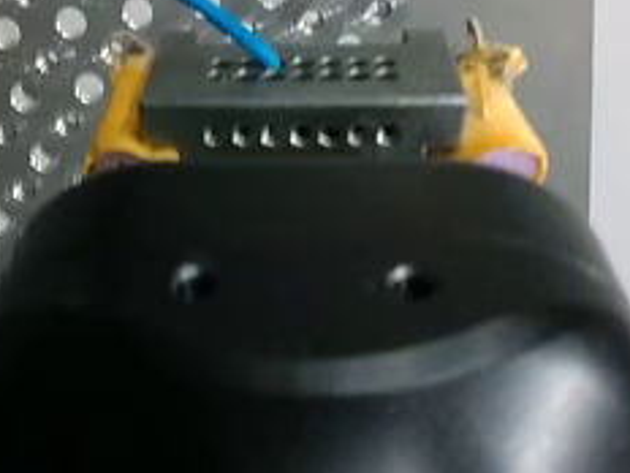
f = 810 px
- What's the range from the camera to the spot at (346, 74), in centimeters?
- 12.9 centimeters
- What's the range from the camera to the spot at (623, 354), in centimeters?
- 8.0 centimeters
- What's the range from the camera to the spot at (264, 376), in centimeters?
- 7.0 centimeters
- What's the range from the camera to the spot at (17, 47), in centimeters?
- 24.1 centimeters
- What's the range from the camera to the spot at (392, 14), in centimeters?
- 24.3 centimeters
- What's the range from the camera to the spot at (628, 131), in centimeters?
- 27.1 centimeters
